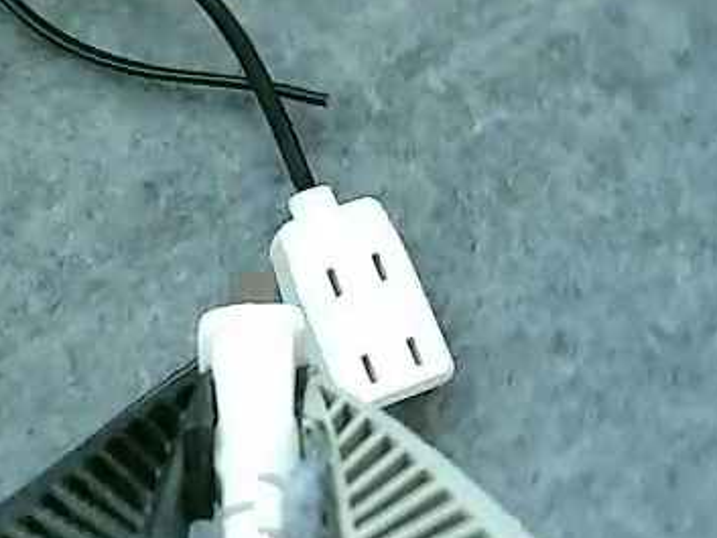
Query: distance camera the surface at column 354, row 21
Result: 26.5 centimeters
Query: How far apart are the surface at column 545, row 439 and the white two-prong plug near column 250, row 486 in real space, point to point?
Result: 13.1 centimeters
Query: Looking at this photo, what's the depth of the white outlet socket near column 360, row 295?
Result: 23.5 centimeters
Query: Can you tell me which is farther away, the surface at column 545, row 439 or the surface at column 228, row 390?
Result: the surface at column 545, row 439
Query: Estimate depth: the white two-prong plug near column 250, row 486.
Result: 12.3 centimeters
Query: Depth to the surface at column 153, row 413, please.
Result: 12.3 centimeters
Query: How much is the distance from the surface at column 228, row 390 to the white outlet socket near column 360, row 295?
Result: 10.4 centimeters
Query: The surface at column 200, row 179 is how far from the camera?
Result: 26.2 centimeters
